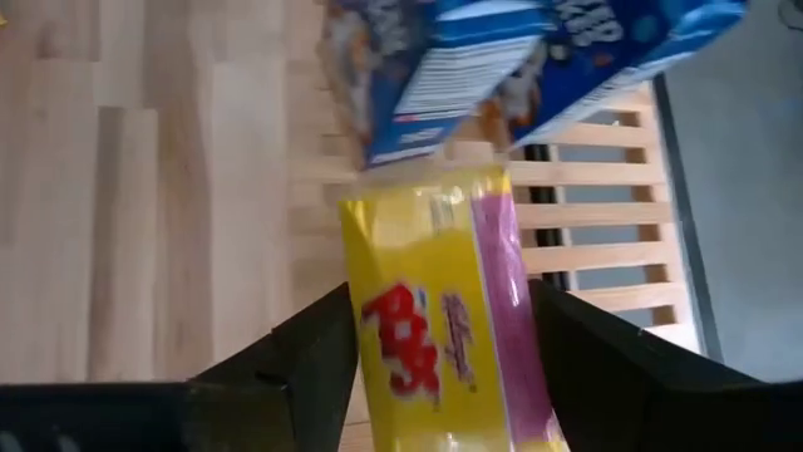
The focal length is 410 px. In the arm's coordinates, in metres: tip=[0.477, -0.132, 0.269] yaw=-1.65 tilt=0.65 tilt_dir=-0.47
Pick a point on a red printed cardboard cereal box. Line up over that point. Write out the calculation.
Red printed cardboard cereal box: pixel (456, 388)
Where the gripper would land: (450, 294)
Error right in the image ≈ -0.005 m
Error up in the image ≈ -0.021 m
Image right, in the arm's axes = (cos(yaw), sin(yaw)) = (cos(-1.65), sin(-1.65)) = (-0.079, -0.997)
Image up, in the arm's axes = (-sin(yaw), cos(yaw)) = (0.997, -0.079)
Move = error right · image right + error up · image up = -0.005 · (-0.079, -0.997) + (-0.021) · (0.997, -0.079) = (-0.021, 0.007) m
Target = tip + move = (0.477, -0.132) + (-0.021, 0.007) = (0.456, -0.125) m
Distance to move = √((-0.021)² + 0.007²) = 0.022 m
Lined up already (within 0.02 m)? 0.022 ≥ 0.02, so no
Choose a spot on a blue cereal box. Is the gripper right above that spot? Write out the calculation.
Blue cereal box: pixel (419, 55)
Where the gripper would land: (450, 294)
Error right in the image ≈ -0.009 m
Error up in the image ≈ 0.072 m
Image right, in the arm's axes = (cos(yaw), sin(yaw)) = (cos(-1.65), sin(-1.65)) = (-0.079, -0.997)
Image up, in the arm's axes = (-sin(yaw), cos(yaw)) = (0.997, -0.079)
Move = error right · image right + error up · image up = -0.009 · (-0.079, -0.997) + 0.072 · (0.997, -0.079) = (0.072, 0.003) m
Target = tip + move = (0.477, -0.132) + (0.072, 0.003) = (0.549, -0.129) m
Distance to move = √(0.072² + 0.003²) = 0.072 m
Lined up (within 0.02 m)? 0.072 ≥ 0.02, so no
